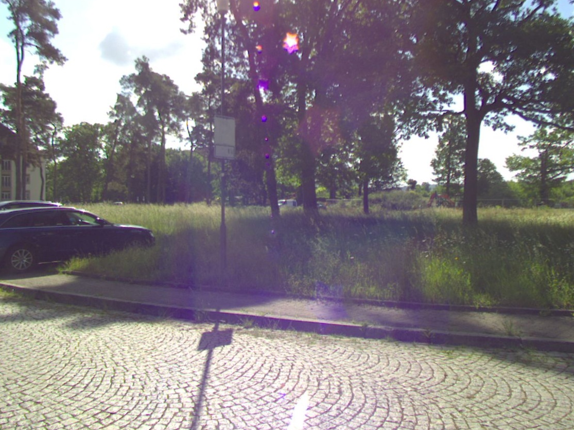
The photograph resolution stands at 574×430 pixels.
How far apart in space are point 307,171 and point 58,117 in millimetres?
47644

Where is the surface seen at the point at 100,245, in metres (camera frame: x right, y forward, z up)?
(-4.54, 12.34, -0.72)

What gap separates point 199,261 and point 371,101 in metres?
12.5

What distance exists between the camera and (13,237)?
1108cm

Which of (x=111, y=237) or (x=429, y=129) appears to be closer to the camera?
(x=111, y=237)

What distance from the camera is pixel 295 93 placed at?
143 ft

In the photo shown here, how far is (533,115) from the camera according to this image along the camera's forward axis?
26.7 metres

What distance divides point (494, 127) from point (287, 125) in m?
13.7

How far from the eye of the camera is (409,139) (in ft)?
88.3

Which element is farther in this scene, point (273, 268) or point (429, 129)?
point (429, 129)

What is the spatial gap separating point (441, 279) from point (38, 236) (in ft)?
28.6

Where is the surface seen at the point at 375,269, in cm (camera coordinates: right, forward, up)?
(147, 873, -89)

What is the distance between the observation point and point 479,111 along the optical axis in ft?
74.1

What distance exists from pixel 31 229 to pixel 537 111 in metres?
19.8

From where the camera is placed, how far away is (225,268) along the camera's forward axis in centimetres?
912

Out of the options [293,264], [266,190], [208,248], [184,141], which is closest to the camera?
[293,264]

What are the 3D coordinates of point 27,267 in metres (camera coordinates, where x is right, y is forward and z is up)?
(-5.82, 11.34, -1.14)

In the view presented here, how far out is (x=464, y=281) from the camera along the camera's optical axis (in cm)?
799

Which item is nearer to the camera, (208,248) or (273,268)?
(273,268)

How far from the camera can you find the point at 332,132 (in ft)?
134

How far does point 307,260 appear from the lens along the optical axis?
905 cm

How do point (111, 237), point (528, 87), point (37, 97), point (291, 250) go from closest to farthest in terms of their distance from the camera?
point (291, 250) → point (111, 237) → point (528, 87) → point (37, 97)

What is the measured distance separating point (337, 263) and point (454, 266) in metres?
1.92
